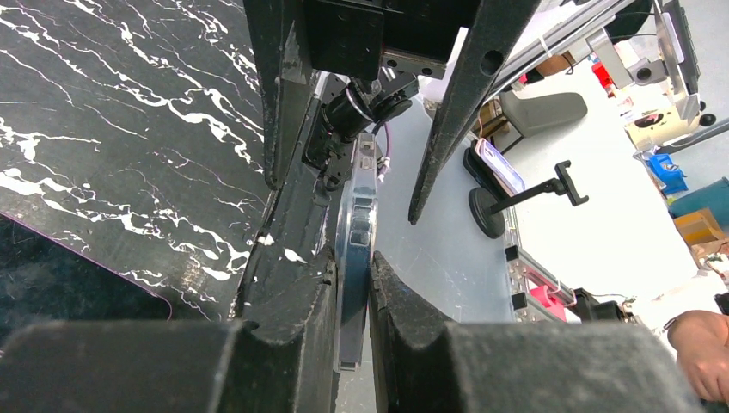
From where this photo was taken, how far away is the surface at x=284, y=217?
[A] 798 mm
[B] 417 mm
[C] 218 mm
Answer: [B] 417 mm
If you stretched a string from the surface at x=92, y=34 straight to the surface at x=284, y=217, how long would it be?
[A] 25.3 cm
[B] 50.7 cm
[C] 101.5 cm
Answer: [A] 25.3 cm
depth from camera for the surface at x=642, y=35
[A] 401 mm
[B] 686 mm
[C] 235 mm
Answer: [B] 686 mm
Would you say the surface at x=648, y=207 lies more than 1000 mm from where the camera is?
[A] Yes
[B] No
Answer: [A] Yes
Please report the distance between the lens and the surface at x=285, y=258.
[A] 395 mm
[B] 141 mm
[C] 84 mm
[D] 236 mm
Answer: [A] 395 mm
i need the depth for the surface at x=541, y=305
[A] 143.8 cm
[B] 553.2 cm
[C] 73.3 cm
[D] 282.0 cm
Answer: [C] 73.3 cm
